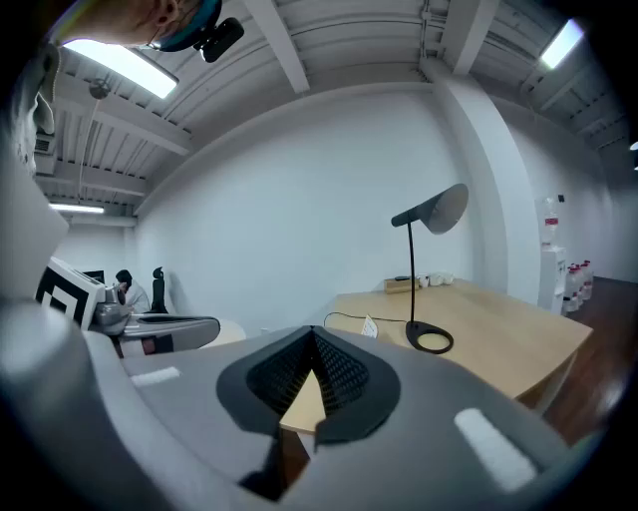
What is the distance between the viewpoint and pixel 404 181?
103.0 cm

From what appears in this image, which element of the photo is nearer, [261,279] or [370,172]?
[370,172]

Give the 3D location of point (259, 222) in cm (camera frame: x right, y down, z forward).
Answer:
(-51.5, -28.1, 133.6)

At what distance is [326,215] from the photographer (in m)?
1.188

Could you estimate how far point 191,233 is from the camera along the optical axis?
1586 mm

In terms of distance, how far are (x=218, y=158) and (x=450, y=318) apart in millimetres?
2441

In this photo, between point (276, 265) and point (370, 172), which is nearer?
point (370, 172)

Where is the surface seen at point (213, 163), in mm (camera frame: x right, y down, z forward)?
(-1235, -1086, 1474)

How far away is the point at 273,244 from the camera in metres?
1.308

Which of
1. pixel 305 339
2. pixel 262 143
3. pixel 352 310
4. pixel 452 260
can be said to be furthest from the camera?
pixel 262 143

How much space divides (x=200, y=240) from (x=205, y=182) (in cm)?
71.4

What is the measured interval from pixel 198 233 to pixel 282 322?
143.4cm

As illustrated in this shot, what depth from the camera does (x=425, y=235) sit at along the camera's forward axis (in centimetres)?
100.2

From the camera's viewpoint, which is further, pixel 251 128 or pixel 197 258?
pixel 197 258

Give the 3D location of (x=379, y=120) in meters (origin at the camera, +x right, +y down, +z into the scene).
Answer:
(0.575, -1.186, 1.036)

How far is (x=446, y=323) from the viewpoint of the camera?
1.540 feet

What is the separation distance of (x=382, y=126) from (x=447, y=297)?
1429 mm

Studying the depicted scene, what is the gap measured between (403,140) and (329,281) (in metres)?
1.370

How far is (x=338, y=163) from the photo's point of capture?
1.146 m

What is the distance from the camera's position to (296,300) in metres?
1.276

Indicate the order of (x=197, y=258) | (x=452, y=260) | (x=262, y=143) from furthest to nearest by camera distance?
(x=197, y=258) → (x=262, y=143) → (x=452, y=260)

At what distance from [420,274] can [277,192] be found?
136.5cm

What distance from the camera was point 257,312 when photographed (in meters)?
1.379
